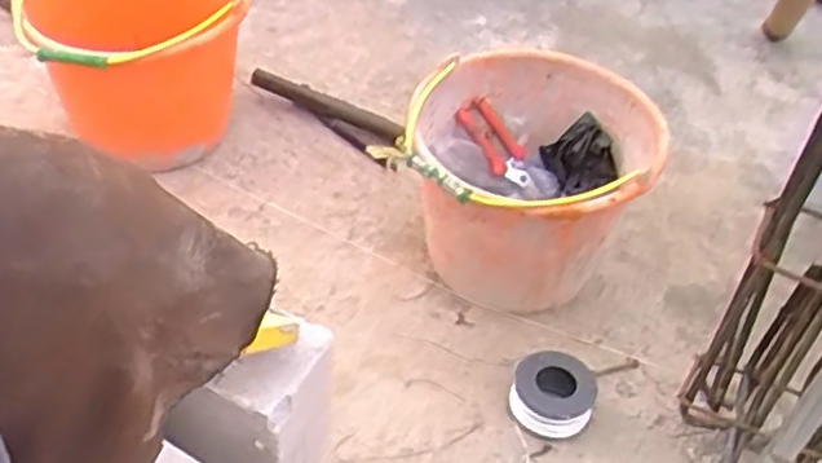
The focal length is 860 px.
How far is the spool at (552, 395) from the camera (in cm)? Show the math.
Edge pixels: (508, 394), (597, 394)
Real size ~ 9.4 cm
Size in the image = 597 - 508 = 89 px
Distance from the camera = focal length * real size / size in the image = 860 * 9.4 / 89 = 90.8 cm
